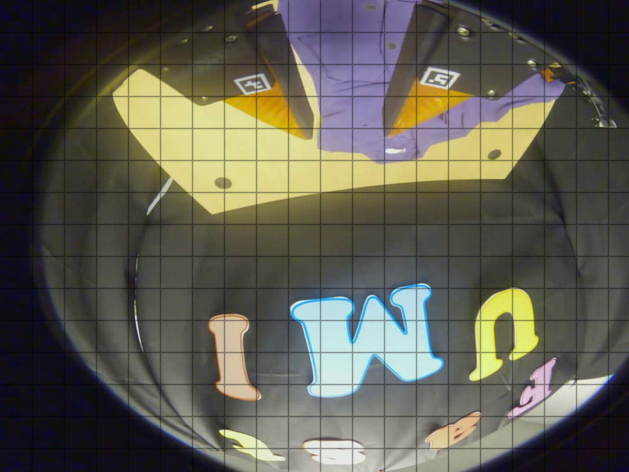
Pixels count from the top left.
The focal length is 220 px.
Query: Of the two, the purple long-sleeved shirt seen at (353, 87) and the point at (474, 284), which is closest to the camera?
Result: the purple long-sleeved shirt seen at (353, 87)
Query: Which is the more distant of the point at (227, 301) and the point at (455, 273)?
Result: the point at (227, 301)
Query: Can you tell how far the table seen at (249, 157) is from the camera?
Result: 50.8 centimetres
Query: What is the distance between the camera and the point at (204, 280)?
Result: 63.6 centimetres
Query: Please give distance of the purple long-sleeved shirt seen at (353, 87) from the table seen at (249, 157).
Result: 32.4 centimetres
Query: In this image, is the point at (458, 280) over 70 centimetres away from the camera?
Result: no
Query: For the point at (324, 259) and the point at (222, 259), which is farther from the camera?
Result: the point at (222, 259)
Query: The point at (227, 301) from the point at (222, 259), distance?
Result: 15.7 centimetres
